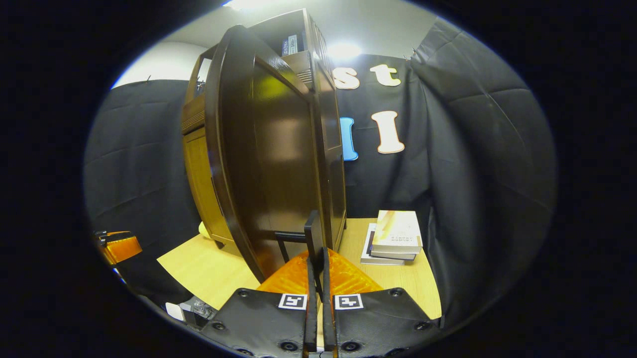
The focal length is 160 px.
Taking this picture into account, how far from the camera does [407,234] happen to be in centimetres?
45.3

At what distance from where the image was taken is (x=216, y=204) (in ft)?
1.537

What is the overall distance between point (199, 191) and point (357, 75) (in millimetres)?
1155

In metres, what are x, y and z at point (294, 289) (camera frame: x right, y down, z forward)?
(-0.015, 0.074, 0.077)

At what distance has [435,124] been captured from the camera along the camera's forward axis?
675 mm

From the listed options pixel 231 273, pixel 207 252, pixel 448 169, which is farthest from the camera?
pixel 448 169

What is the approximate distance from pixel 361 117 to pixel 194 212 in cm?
139.8

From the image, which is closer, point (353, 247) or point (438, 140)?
point (353, 247)

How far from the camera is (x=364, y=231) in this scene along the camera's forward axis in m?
0.685

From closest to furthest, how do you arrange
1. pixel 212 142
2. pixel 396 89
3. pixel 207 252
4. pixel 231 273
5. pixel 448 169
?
1. pixel 212 142
2. pixel 231 273
3. pixel 207 252
4. pixel 448 169
5. pixel 396 89

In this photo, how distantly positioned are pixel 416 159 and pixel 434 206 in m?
0.339

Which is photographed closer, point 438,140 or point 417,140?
point 438,140

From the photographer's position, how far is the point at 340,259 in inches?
4.66

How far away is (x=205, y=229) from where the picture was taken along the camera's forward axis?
25.43 inches

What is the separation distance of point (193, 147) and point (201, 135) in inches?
2.71

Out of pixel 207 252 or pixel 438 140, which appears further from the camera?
pixel 438 140

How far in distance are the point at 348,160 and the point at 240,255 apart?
805mm

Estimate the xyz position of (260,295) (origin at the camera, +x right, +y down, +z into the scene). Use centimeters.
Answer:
(-3.2, 6.9, 6.1)

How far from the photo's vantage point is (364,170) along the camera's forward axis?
0.929m

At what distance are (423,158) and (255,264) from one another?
1.011 metres

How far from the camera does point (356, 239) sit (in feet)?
2.062

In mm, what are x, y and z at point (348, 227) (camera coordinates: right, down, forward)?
(139, 245, 740)

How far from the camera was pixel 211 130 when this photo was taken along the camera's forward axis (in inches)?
3.47
